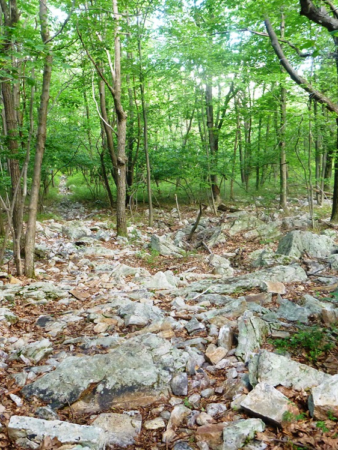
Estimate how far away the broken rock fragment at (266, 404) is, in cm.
312.7
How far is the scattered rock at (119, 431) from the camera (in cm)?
289.1
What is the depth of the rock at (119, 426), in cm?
289.1
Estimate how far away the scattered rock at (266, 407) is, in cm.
312.7
